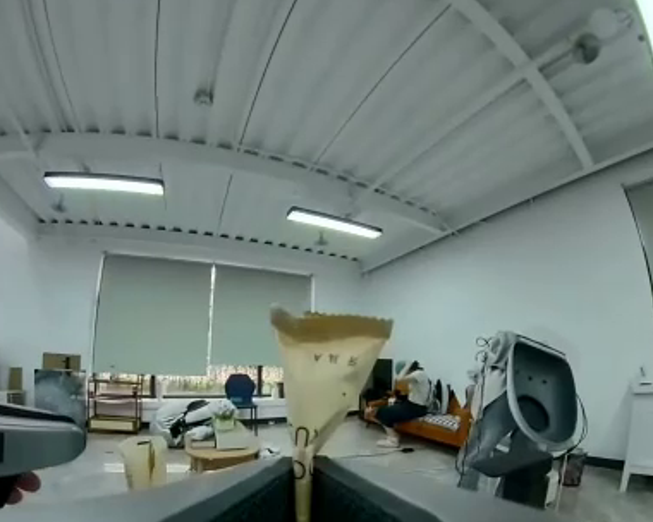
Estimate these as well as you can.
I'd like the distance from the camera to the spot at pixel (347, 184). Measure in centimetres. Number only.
279.7
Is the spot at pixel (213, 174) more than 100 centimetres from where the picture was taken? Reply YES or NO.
YES
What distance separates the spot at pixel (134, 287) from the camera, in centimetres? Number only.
329.3
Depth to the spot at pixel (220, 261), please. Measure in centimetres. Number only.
398.3
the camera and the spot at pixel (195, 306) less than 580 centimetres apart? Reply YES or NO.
YES
